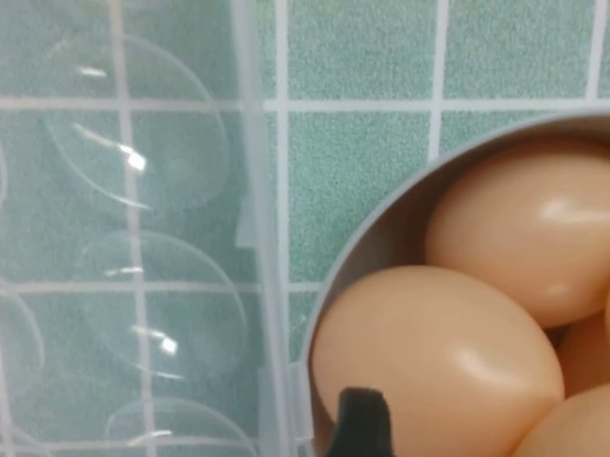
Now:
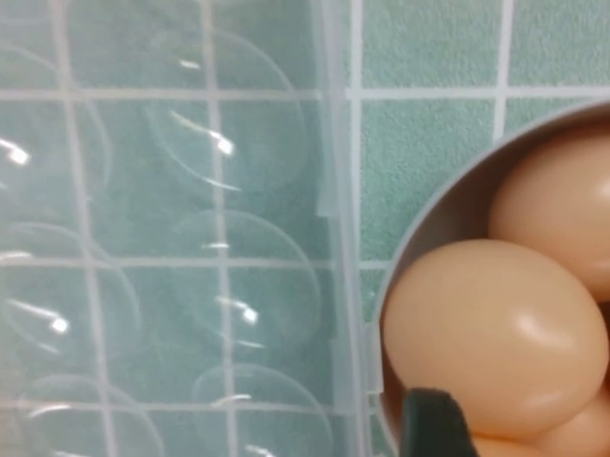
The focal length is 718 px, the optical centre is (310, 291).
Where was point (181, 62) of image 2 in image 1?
[89, 69]
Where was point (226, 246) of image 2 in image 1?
[142, 270]
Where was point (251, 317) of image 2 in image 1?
[171, 347]
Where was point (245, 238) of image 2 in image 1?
[163, 260]
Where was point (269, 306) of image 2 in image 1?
[191, 333]
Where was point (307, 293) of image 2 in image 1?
[233, 319]
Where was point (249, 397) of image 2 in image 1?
[170, 432]
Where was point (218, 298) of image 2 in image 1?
[134, 327]
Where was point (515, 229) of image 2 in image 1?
[454, 254]
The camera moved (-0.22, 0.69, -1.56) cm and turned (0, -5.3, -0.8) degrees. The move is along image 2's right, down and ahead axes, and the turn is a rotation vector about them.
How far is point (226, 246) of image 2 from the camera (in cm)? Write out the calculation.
Same point in image 1: (142, 270)
Lens distortion: small
Corrected for the turn = (142, 270) rotated by (0, 5.3, 0.8) degrees = (211, 269)
Disparity in y = 269 - 246 = 23 px
Pixels from centre = 269 - 291 = -22 px
Depth = (focal length × move down - pixels from centre × move ahead) / disparity = (718 × 0.69 - (-22) × (-1.56)) / 23 = (495.42 - 34.32) / 23 = 461.1 / 23 = 20.0 cm
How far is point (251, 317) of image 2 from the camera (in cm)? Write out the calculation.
Same point in image 1: (171, 347)
Lens distortion: small
Corrected for the turn = (171, 347) rotated by (0, 5.3, 0.8) degrees = (238, 345)
Disparity in y = 345 - 317 = 28 px
Pixels from centre = 345 - 291 = 54 px
Depth = (focal length × move down - pixels from centre × move ahead) / disparity = (718 × 0.69 - 54 × (-1.56)) / 28 = (495.42 - (-84.24)) / 28 = 579.66 / 28 = 20.7 cm
